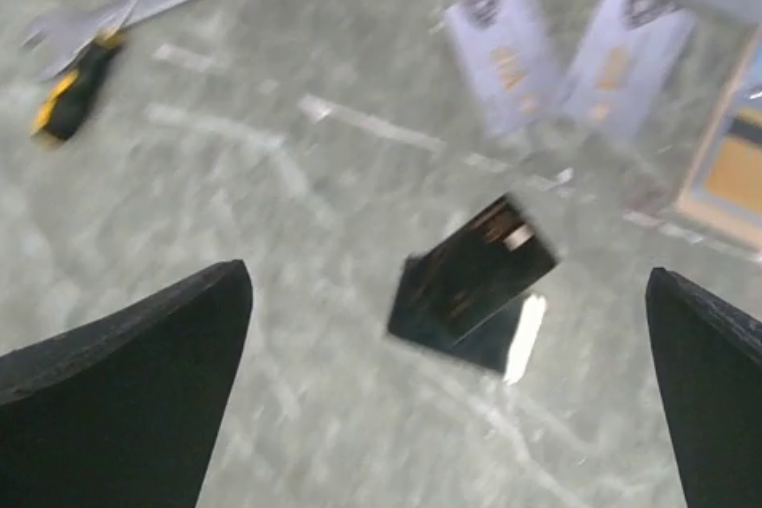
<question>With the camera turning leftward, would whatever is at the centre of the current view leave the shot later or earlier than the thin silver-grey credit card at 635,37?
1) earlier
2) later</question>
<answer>2</answer>
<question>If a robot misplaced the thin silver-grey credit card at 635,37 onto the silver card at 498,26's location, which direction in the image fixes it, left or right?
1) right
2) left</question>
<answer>1</answer>
